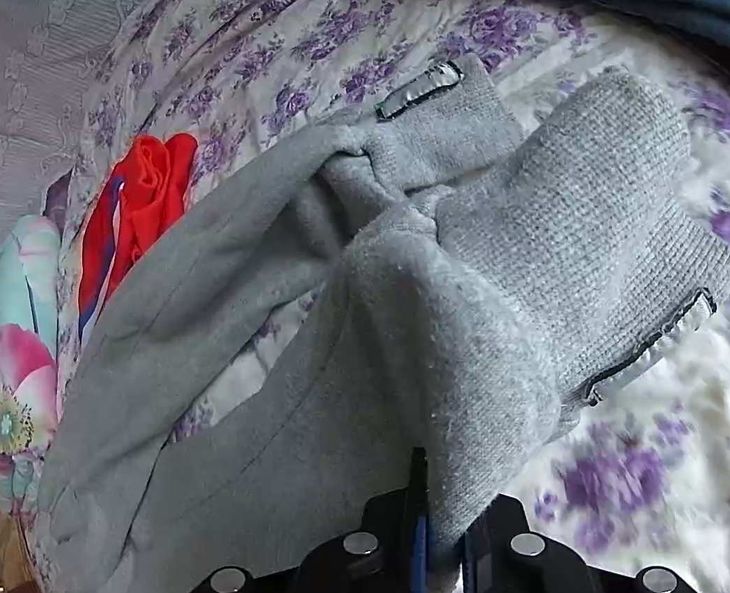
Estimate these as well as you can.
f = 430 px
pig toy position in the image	Not in view.
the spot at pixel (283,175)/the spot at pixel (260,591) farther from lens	The spot at pixel (283,175).
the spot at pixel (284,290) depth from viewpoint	23.4 cm.
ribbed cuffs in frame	Yes.
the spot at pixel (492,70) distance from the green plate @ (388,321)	Not in the image.
